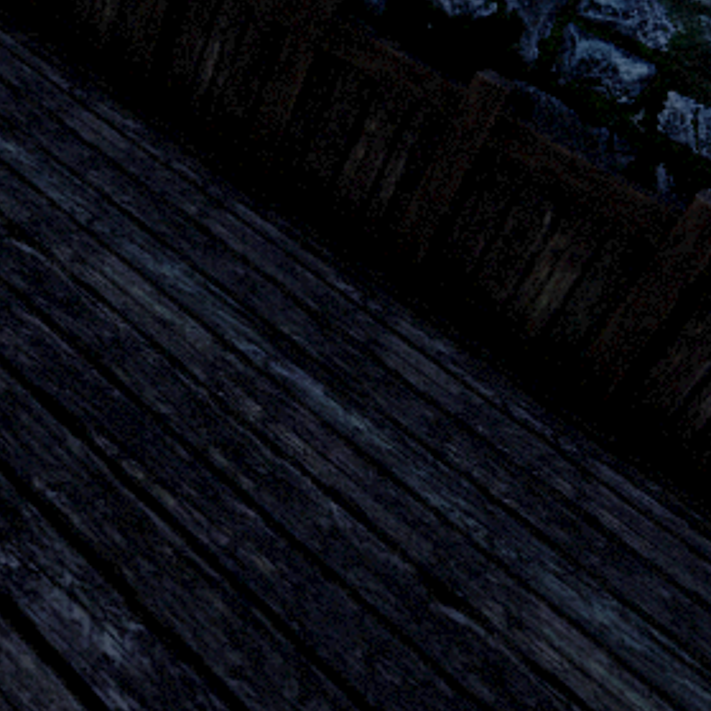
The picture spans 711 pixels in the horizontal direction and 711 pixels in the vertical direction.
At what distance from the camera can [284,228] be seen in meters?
3.93

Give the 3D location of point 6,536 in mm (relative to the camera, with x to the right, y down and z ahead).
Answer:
(-921, 455, 2200)

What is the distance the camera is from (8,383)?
2.56m

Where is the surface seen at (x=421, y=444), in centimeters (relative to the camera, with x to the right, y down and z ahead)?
(24, 30, 316)

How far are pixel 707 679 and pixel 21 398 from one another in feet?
7.67

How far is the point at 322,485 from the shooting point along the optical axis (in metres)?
2.82

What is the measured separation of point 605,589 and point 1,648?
1.93 m

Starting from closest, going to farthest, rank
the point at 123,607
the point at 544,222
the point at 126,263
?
the point at 123,607
the point at 126,263
the point at 544,222

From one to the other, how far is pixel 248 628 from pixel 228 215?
207 centimetres

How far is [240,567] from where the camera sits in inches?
96.0

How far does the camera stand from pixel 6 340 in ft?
8.79

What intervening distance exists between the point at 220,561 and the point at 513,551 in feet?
3.43

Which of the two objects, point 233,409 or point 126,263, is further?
point 126,263

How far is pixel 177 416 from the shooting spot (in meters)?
2.75

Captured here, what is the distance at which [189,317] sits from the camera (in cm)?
315

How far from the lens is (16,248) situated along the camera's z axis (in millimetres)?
3030

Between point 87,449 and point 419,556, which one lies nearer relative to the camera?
point 87,449

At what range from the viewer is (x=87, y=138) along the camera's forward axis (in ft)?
12.6

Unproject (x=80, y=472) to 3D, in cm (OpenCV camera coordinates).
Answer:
(-81, 32, 244)

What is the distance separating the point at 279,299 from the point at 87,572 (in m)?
1.53

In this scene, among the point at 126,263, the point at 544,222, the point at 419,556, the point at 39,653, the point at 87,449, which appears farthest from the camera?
the point at 544,222

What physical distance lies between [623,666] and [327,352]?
1447 mm

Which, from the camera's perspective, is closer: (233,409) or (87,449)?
(87,449)
